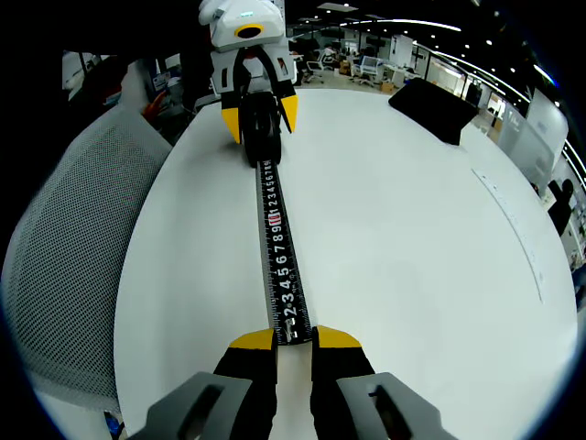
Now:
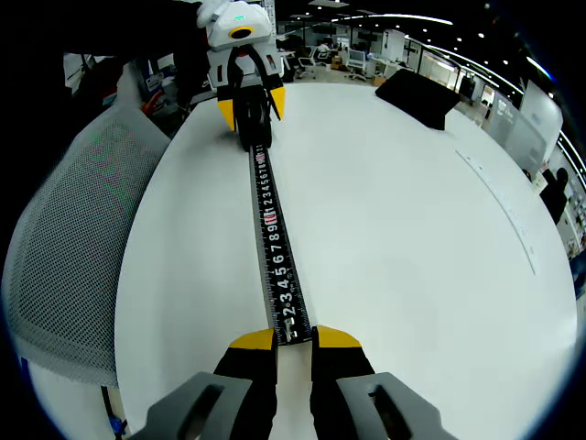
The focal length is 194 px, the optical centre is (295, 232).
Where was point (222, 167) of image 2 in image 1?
[226, 182]
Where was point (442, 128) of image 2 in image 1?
[457, 143]
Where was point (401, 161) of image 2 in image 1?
[417, 181]
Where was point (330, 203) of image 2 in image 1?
[344, 231]
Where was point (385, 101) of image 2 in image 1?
[399, 111]
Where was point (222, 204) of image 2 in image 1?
[225, 227]
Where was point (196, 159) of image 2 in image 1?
[198, 170]
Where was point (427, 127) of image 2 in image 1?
[440, 141]
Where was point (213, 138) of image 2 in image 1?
[217, 148]
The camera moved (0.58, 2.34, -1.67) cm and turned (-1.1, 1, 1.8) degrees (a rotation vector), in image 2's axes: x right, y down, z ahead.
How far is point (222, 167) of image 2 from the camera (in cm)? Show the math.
Match in image 1: (226, 182)
Lens distortion: too large to triangulate
Estimated depth ≈ 23.5 cm
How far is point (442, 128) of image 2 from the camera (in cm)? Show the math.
Match in image 1: (457, 143)
Lens distortion: too large to triangulate
Estimated depth ≈ 31.1 cm
